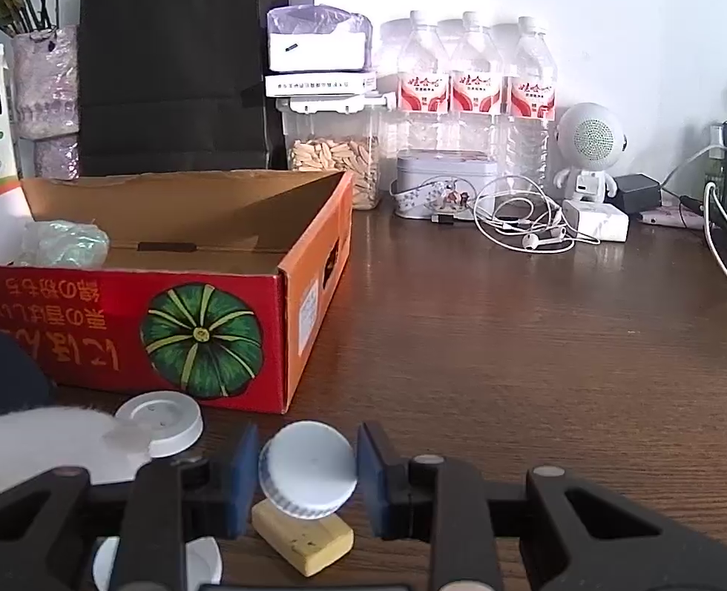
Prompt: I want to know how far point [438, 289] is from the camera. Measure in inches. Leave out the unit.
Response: 15.8

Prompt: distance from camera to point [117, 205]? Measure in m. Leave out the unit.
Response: 0.460

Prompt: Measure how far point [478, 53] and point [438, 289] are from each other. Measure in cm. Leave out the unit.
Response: 35.3

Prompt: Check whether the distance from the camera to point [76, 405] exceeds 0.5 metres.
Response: No

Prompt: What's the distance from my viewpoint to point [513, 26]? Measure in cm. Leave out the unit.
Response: 59.0

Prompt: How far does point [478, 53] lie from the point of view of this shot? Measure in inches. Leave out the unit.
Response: 23.6

